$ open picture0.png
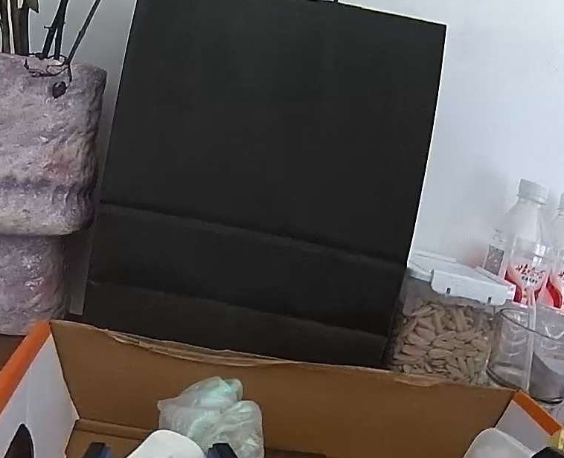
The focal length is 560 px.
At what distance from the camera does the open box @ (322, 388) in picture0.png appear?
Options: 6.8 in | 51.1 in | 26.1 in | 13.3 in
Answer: 13.3 in
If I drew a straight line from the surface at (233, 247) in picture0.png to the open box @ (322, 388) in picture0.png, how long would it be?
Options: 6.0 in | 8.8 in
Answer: 6.0 in
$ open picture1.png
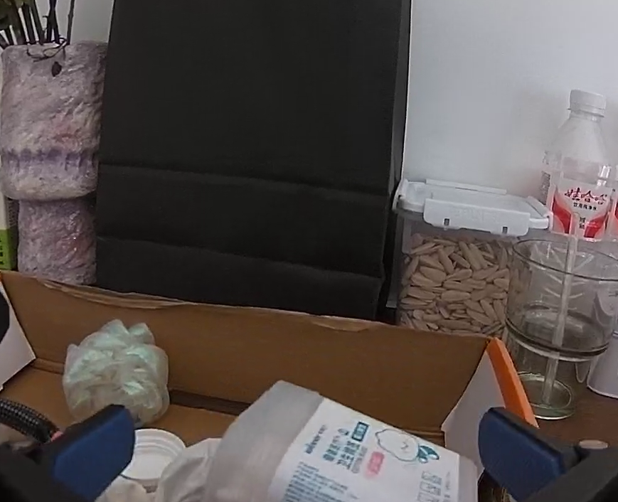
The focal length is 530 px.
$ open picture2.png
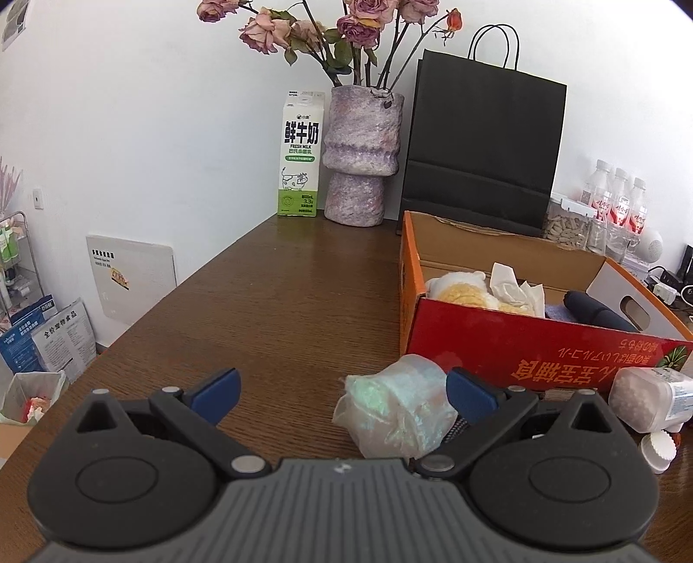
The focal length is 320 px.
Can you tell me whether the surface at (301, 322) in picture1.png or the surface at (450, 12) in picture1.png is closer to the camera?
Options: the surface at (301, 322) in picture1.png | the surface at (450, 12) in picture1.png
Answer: the surface at (301, 322) in picture1.png
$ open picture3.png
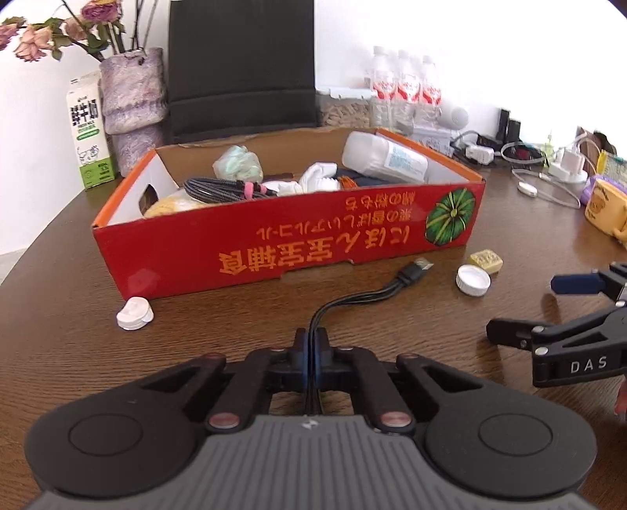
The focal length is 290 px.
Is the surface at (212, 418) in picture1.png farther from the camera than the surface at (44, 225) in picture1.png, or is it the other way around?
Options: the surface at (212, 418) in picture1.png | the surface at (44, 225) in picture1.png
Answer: the surface at (44, 225) in picture1.png
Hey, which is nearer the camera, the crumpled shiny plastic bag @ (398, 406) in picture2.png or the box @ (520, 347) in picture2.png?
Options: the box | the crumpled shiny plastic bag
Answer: the crumpled shiny plastic bag
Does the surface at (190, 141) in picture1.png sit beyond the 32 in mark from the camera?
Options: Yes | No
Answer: No
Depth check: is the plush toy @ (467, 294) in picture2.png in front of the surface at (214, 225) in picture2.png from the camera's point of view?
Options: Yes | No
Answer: Yes
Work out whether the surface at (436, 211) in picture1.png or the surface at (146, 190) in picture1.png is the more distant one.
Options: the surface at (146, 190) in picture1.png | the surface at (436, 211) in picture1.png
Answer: the surface at (146, 190) in picture1.png
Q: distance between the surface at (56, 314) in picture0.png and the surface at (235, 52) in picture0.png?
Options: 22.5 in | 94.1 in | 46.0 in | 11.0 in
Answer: 11.0 in
